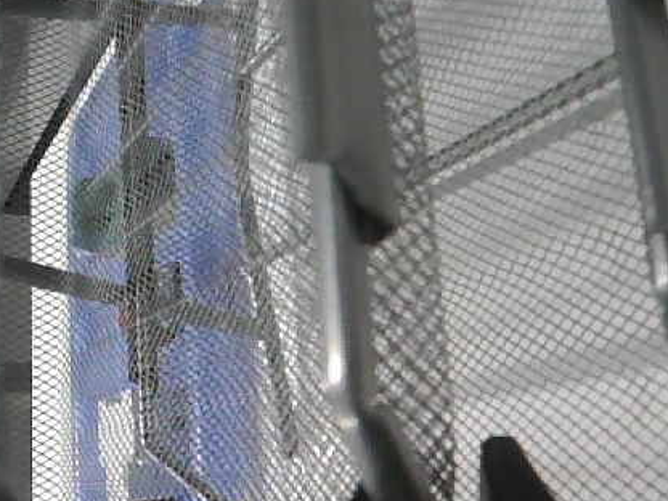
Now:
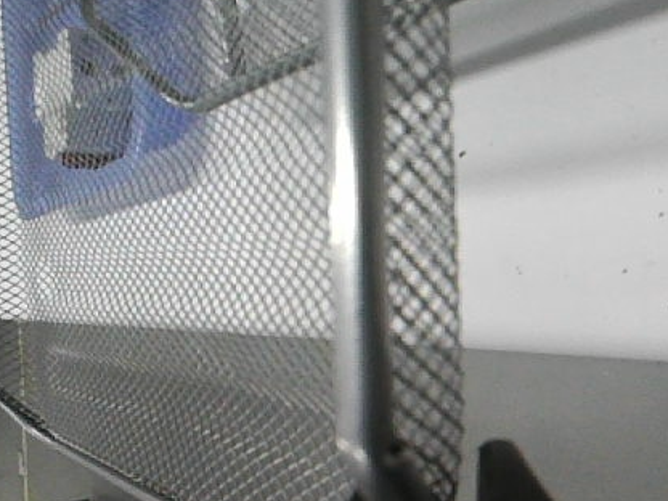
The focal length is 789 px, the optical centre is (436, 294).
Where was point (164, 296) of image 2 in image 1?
out of view
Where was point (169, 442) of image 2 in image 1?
out of view
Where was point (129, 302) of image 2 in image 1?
out of view
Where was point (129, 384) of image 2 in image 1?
out of view
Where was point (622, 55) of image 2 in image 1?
out of view
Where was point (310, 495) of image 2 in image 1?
out of view
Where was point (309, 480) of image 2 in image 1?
out of view
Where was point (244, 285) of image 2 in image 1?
out of view
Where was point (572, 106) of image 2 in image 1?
out of view
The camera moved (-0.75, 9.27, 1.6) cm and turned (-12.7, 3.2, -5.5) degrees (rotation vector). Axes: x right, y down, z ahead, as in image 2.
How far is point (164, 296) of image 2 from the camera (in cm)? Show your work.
Match in image 1: out of view, so can't triangulate
Depth by eye ≈ 24.3 cm
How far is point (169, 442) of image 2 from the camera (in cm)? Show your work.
Match in image 1: out of view, so can't triangulate
Depth by eye ≈ 22.7 cm
